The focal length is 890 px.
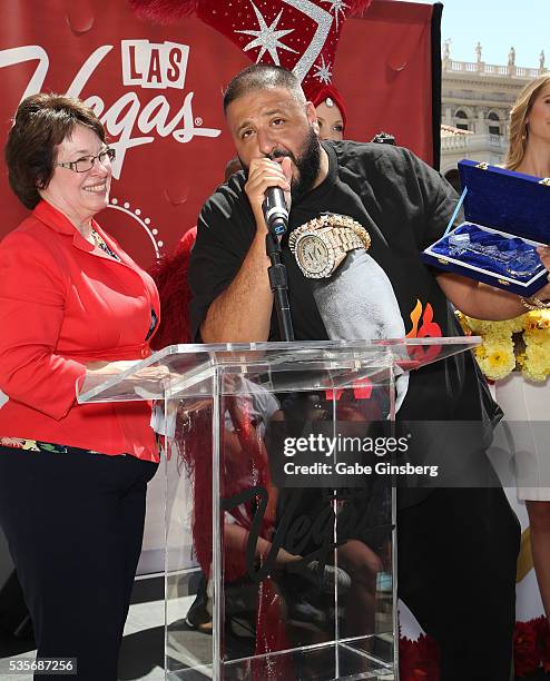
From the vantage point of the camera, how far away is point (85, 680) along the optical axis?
183cm

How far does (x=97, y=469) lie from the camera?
6.21 ft

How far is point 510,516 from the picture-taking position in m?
2.04

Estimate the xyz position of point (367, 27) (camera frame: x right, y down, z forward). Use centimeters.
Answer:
(43, -146, 417)

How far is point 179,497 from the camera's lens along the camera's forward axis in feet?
4.20

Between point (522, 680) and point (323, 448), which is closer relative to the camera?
point (323, 448)

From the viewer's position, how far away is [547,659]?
9.33 ft

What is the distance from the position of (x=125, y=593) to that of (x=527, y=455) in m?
1.39

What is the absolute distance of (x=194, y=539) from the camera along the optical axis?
125 cm

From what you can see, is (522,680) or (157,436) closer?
(157,436)

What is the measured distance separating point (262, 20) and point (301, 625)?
3221 mm

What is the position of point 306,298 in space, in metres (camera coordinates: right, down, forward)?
(0.07, -0.09, 1.94)

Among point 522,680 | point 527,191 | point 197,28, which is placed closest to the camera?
point 527,191

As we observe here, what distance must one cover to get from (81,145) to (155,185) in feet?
5.97

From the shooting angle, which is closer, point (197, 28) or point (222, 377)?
point (222, 377)

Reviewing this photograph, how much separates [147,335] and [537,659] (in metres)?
1.69

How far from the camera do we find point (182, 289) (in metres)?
3.24

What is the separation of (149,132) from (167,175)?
192 mm

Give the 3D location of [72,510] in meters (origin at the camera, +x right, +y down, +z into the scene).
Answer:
(-0.42, 0.35, 1.86)

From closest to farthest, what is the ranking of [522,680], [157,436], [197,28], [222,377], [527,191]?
[222,377] < [527,191] < [157,436] < [522,680] < [197,28]

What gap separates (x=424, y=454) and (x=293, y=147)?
0.71 m

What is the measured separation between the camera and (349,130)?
13.5 feet

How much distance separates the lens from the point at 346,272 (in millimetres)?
1924
